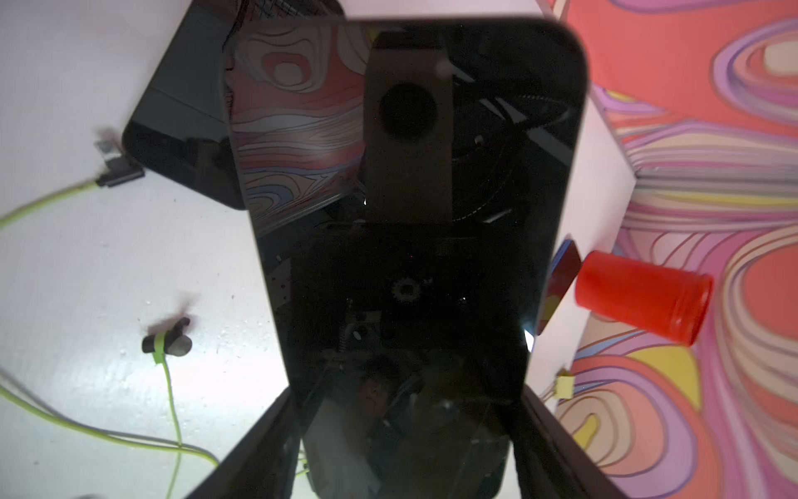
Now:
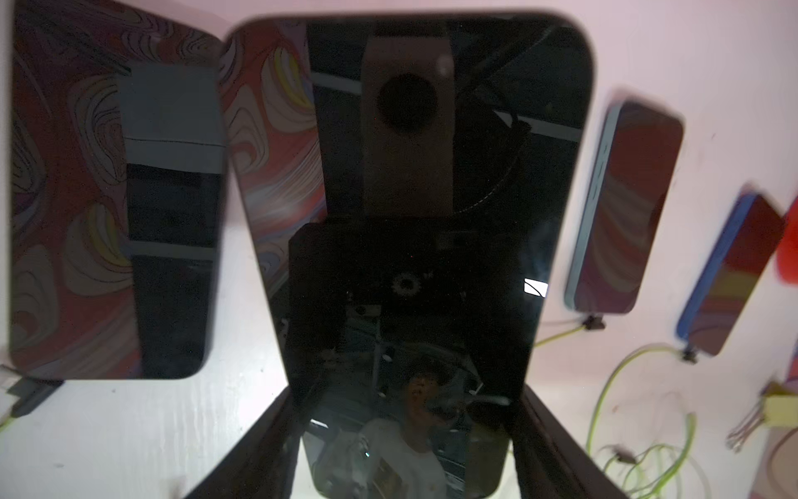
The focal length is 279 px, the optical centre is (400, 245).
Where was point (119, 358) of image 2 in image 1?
[197, 174]
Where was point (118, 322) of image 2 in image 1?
[208, 148]
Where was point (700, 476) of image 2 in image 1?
hidden
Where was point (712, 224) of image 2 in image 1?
hidden
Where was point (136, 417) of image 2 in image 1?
[182, 228]
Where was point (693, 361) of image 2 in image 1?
hidden
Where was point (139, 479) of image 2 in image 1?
[161, 282]
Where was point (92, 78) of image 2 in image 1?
out of view
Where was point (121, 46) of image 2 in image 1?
out of view
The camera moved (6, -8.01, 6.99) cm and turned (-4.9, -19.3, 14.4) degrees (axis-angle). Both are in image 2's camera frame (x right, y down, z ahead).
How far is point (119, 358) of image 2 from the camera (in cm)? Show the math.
Same point in image 1: (197, 174)
Lens distortion: small
Without the rotation = (197, 174) rotated by (4.9, 19.3, -14.4) degrees = (302, 197)
Parallax in x = 302 − 119 = 183 px
Pixels from centre = 302 − 400 = -98 px
Depth = (focal length × move right − pixels from centre × move ahead) / parallax = (279 × 6 − (-98) × 6.99) / 183 = (1674 − (-685.02)) / 183 = 2359.02 / 183 = 12.9 cm
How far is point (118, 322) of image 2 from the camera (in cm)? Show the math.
Same point in image 1: (208, 148)
Lens distortion: small
Without the rotation = (208, 148) rotated by (4.9, 19.3, -14.4) degrees = (303, 172)
Parallax in x = 303 − 118 = 185 px
Pixels from centre = 303 − 400 = -97 px
Depth = (focal length × move right − pixels from centre × move ahead) / parallax = (279 × 6 − (-97) × 6.99) / 185 = (1674 − (-678.03)) / 185 = 2352.03 / 185 = 12.7 cm
